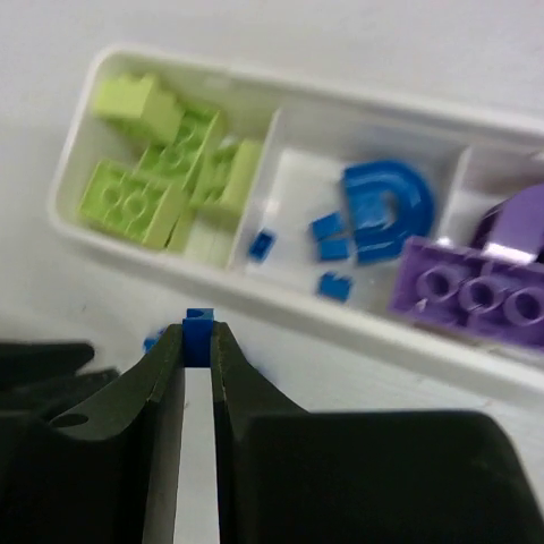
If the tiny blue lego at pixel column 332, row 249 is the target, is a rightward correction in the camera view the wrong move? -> No
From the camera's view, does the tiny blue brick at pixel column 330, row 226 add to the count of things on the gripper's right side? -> Yes
